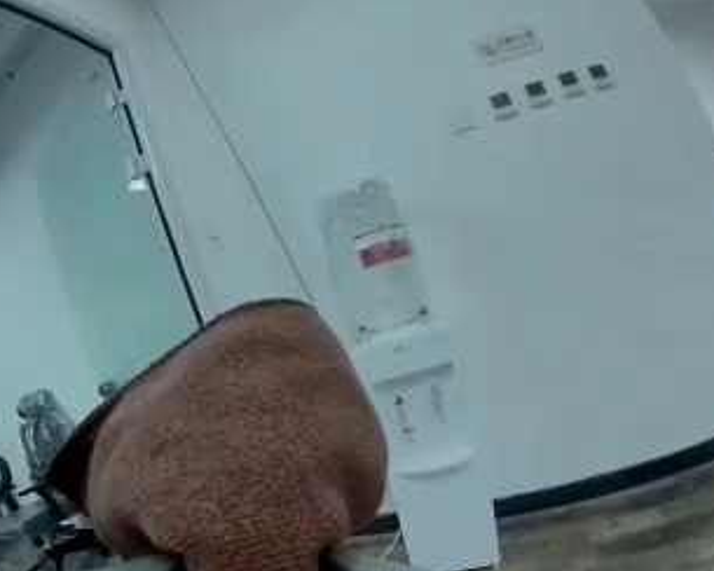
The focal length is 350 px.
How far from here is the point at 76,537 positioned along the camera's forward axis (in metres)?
1.375

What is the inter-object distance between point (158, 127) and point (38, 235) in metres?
1.163

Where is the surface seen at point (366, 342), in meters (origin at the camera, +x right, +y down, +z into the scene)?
(0.031, 0.168, 1.060)

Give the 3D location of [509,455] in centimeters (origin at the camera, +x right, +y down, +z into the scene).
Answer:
(58.2, 58.3, 119.6)

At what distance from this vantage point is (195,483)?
66mm

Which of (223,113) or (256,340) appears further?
(223,113)

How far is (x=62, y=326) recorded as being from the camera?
1.551m

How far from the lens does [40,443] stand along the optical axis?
1.517 meters

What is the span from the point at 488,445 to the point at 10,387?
3032mm

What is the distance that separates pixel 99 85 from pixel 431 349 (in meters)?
1.606

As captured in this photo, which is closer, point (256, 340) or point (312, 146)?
point (256, 340)

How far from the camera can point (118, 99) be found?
3.737ft

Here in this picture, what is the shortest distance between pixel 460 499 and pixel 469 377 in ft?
1.367

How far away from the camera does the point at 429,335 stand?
3.172 feet

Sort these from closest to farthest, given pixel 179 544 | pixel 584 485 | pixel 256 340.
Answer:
pixel 179 544 → pixel 256 340 → pixel 584 485

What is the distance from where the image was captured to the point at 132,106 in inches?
44.92

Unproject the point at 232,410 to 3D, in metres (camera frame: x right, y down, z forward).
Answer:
(-0.031, 0.031, 0.081)

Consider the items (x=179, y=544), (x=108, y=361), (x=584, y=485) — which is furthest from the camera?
(x=108, y=361)

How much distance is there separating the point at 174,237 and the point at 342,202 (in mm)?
569

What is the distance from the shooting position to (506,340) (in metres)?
1.197

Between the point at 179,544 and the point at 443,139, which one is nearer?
the point at 179,544

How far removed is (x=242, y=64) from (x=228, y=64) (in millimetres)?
67

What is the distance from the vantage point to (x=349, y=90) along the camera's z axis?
126.7 centimetres
